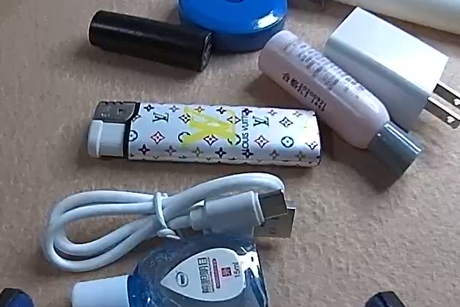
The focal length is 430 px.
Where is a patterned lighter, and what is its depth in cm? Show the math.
Position in the image: (143, 131)
Edge pixels: (89, 129), (319, 138)
Apparent size = √((319 - 89)² + (138 - 129)²) = 230 px
Physical size ≈ 8.0 cm
Depth = focal length · physical size / apparent size = 430 · 8.0 / 230 = 15.0 cm
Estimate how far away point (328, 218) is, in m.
0.141
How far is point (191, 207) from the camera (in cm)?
12.6
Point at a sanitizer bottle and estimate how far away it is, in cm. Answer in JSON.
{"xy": [200, 288], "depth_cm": 11.2}
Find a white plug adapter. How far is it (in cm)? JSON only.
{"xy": [386, 59], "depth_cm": 15.0}
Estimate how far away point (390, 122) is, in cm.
14.4
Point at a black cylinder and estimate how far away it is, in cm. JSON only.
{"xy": [169, 43], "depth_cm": 16.6}
